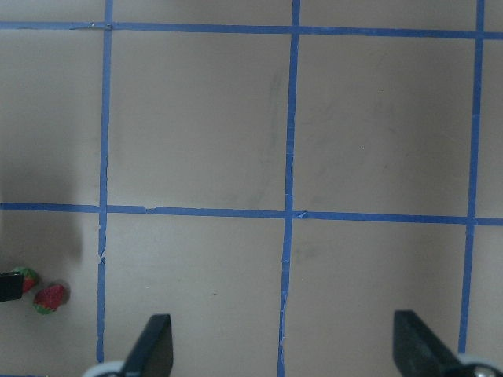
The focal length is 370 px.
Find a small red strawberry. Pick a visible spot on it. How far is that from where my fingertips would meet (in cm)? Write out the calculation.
Where the fingertips would meet: pixel (280, 321), depth ≈ 16.0 cm
Small red strawberry: pixel (48, 300), depth ≈ 46.1 cm
Ahead = object depth - fingertip depth = 46.1 - 16.0 = 30.1 cm
Right of the fingertips ≈ -27.1 cm
Down from the fingertips ≈ 8.2 cm
Distance = √(ahead² + right² + down²) = √(30.1² + (-27.1)² + 8.2²) = 41.3 cm
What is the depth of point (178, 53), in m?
0.471
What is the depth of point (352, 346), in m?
0.486
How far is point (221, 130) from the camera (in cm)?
47.4
